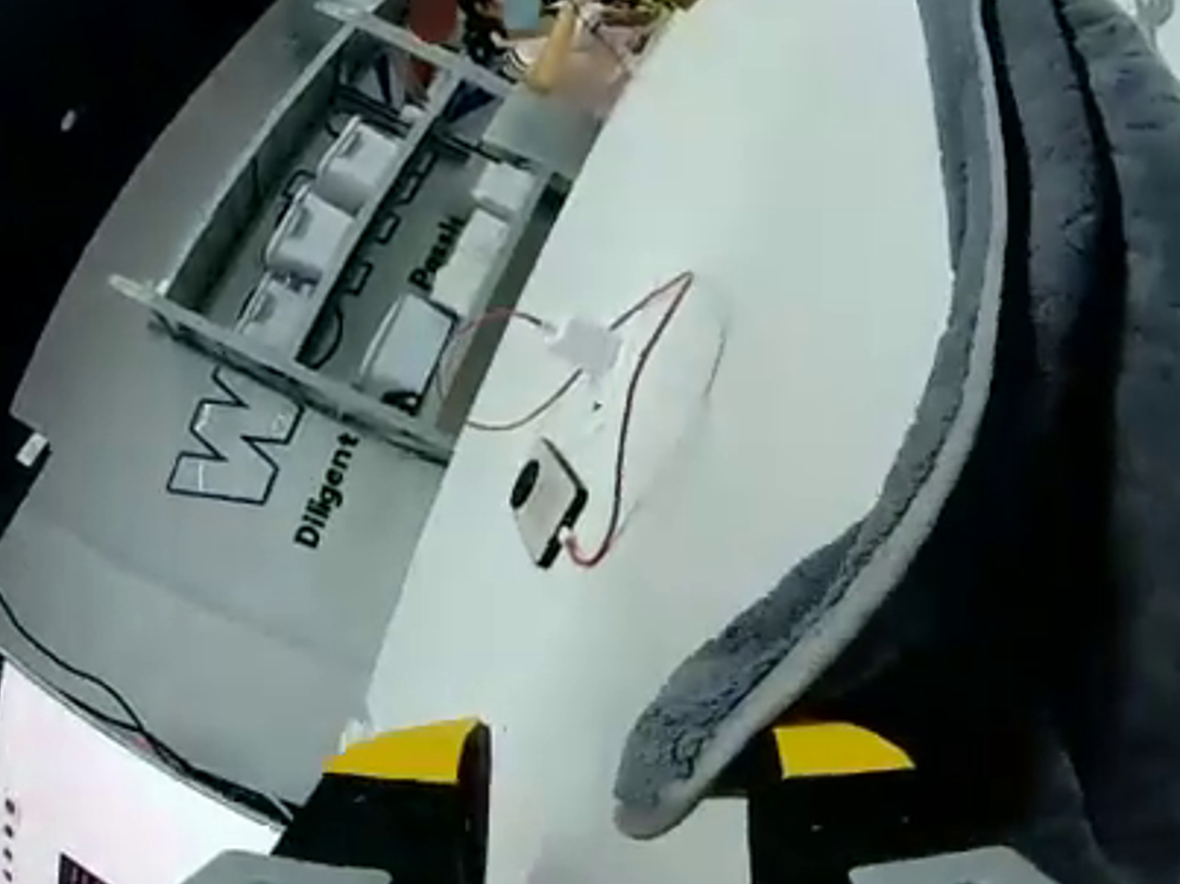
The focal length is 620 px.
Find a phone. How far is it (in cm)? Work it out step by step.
Position in the image: (549, 496)
Edge pixels: (521, 542), (566, 463)
Apparent size = √((566 - 521)² + (542 - 463)²) = 91 px
Actual size ≈ 8.5 cm
Depth = focal length · actual size / apparent size = 620 · 8.5 / 91 = 57.9 cm
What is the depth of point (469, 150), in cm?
283.1
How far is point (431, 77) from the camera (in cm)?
270.5
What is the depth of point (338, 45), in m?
2.023
